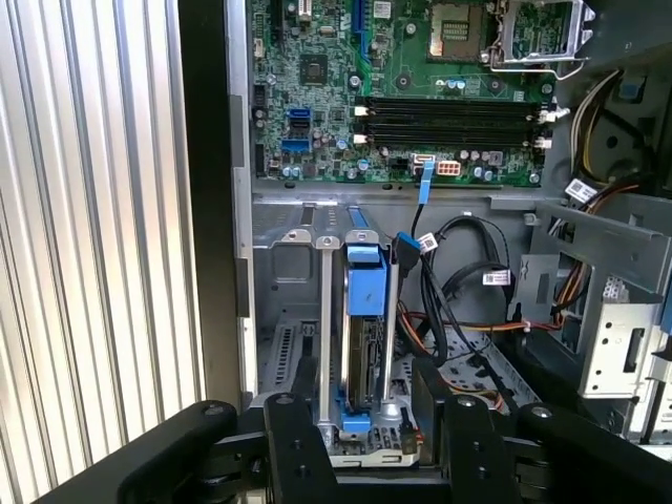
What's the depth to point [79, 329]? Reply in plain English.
In this image, the depth of point [79, 329] is roughly 0.392 m.
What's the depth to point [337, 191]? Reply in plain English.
In this image, the depth of point [337, 191] is roughly 0.360 m.
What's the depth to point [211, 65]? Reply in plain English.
In this image, the depth of point [211, 65] is roughly 0.178 m.
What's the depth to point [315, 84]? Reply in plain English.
In this image, the depth of point [315, 84] is roughly 0.326 m.
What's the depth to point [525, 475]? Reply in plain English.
In this image, the depth of point [525, 475] is roughly 0.102 m.
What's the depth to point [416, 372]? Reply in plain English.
In this image, the depth of point [416, 372] is roughly 0.140 m.
